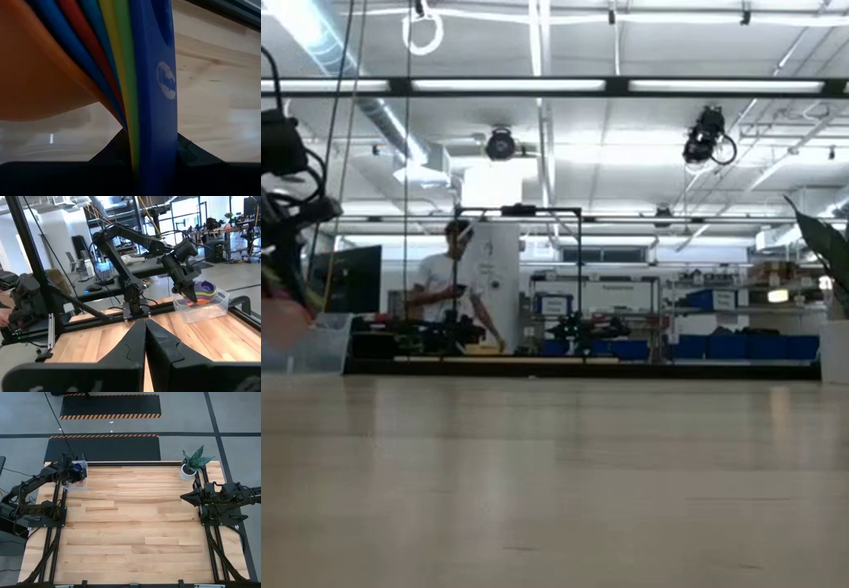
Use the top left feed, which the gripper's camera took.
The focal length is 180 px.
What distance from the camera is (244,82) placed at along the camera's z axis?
0.936 ft

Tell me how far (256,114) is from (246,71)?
85 mm

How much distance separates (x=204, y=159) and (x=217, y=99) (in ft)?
0.730

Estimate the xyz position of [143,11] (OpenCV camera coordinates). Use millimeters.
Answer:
(3, -24, 48)

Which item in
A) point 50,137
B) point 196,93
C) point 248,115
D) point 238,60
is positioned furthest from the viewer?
point 248,115

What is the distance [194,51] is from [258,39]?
0.515 ft

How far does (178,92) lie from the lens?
221 mm

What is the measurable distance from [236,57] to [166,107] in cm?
26.8

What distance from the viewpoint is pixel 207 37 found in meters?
0.239

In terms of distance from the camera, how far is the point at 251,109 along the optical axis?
302mm

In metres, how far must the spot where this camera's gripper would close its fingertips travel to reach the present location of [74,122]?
0.083

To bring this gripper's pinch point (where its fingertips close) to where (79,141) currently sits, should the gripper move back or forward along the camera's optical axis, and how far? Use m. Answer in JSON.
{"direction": "forward", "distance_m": 0.057}

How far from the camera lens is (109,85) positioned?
0.062 meters

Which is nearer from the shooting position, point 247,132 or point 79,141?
point 79,141

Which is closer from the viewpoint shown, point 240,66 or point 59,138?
point 59,138

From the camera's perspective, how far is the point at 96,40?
0.057m

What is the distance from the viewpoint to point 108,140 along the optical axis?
0.180 m

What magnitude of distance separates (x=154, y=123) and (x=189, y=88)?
0.619 ft

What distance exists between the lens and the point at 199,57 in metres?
0.234

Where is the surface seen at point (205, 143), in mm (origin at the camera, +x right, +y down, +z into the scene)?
(107, 64, 250)

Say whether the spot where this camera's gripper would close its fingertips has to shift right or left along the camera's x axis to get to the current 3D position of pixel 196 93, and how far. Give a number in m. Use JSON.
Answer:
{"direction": "right", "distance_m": 0.077}

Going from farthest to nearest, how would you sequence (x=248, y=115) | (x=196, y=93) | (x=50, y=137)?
(x=248, y=115)
(x=196, y=93)
(x=50, y=137)

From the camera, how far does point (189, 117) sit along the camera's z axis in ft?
0.764

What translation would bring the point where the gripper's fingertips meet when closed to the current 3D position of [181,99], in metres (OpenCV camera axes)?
(0.053, -0.018, 0.114)

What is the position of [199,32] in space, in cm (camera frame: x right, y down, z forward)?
(9.1, -8.6, 23.1)

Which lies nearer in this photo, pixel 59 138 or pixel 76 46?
pixel 76 46
